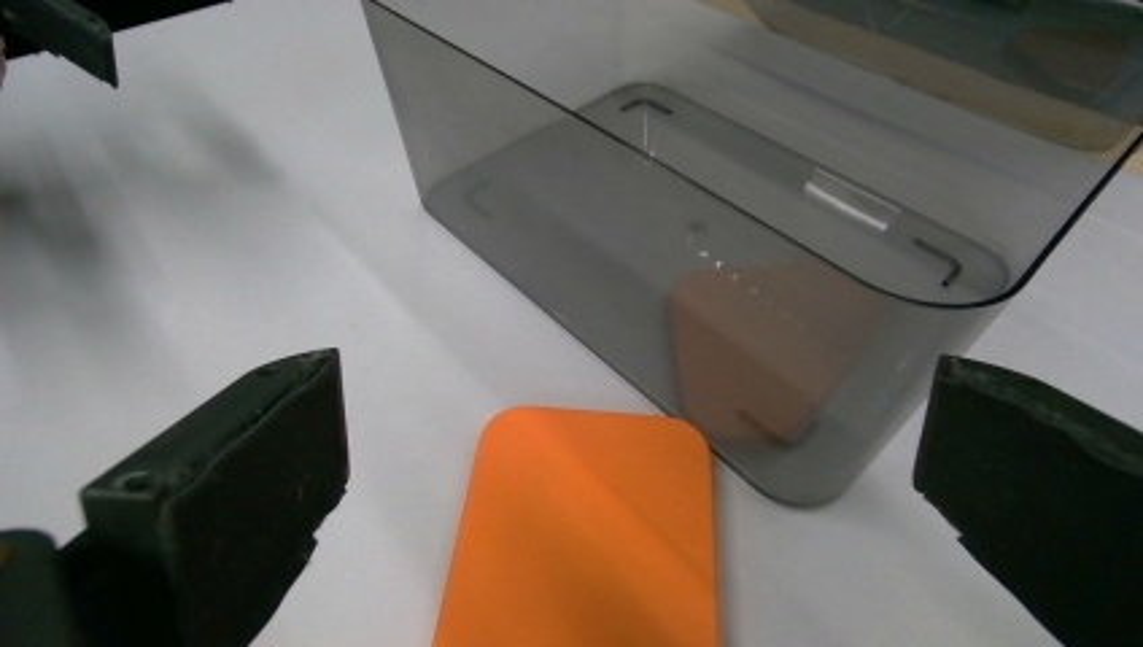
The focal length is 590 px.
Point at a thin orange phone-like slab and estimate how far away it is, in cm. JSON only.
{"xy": [586, 570], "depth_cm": 16.2}
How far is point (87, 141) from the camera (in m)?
0.331
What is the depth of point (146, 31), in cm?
42.2
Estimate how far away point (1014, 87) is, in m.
0.218
